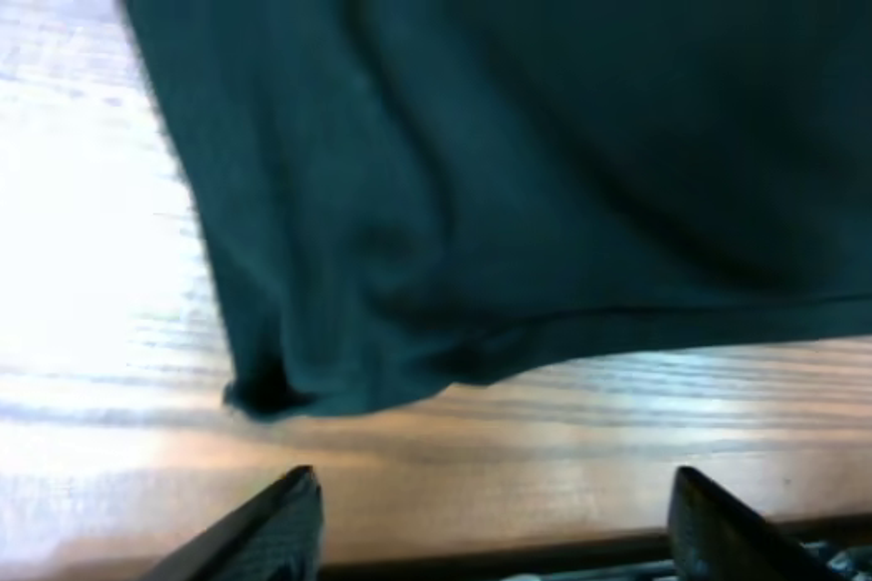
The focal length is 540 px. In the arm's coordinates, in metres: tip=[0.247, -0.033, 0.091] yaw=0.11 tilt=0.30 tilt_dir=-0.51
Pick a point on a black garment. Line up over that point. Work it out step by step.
Black garment: at (520, 183)
Going straight down, the gripper lands at: (420, 218)
Offset right in the picture ≈ 0.033 m
Offset up in the picture ≈ 0.009 m
Picture right, in the arm's axes = (cos(yaw), sin(yaw)) = (cos(0.11), sin(0.11)) = (0.994, 0.110)
Picture up, in the arm's axes = (-sin(yaw), cos(yaw)) = (-0.110, 0.994)
Move = offset right × picture right + offset up × picture up = 0.033 × (0.994, 0.110) + 0.009 × (-0.110, 0.994) = (0.032, 0.013) m
New position = tip + move = (0.247, -0.033) + (0.032, 0.013) = (0.279, -0.020) m
Length of the move = √(0.032² + 0.013²) = 0.035 m
Lined up already (within 0.02 m)? 0.035 ≥ 0.02, so no
